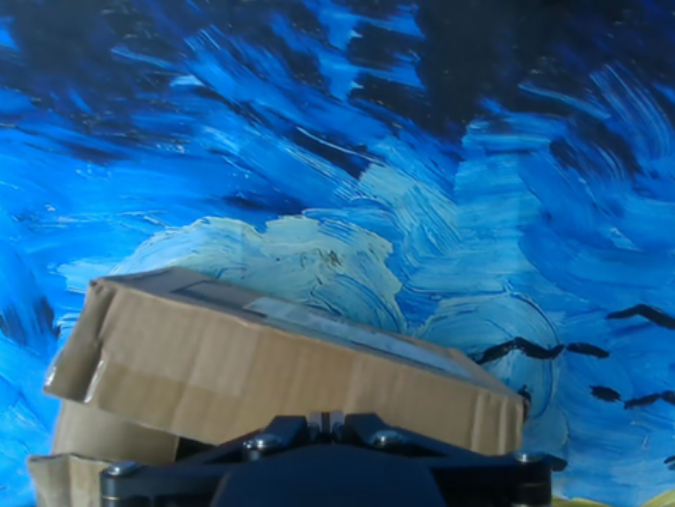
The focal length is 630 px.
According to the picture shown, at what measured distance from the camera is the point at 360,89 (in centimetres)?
43.1

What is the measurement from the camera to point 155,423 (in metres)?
0.267

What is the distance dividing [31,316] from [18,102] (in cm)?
14.3

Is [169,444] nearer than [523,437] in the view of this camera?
Yes

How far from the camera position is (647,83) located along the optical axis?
0.433m

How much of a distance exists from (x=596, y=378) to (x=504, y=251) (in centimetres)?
10.6

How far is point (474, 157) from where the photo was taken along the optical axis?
1.418 feet

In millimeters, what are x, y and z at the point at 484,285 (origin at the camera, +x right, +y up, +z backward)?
(100, -21, -433)

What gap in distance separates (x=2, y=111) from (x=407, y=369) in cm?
32.6

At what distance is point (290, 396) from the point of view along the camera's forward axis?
0.281 meters

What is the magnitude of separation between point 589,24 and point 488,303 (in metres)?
0.201

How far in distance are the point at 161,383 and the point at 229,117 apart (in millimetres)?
214

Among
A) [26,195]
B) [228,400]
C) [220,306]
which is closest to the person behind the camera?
[228,400]

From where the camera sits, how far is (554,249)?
43.3 centimetres

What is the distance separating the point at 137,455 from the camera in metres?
0.293

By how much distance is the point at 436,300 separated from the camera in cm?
43.3

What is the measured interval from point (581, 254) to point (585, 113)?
95mm

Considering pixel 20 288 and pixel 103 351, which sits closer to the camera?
pixel 103 351

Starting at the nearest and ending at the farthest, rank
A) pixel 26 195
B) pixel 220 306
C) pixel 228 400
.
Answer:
pixel 228 400
pixel 220 306
pixel 26 195

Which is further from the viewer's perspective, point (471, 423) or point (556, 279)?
point (556, 279)

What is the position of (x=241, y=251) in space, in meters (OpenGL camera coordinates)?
(-0.065, 0.001, -0.432)

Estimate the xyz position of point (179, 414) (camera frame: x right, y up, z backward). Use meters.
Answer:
(-0.067, -0.068, -0.270)

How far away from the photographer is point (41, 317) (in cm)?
42.9
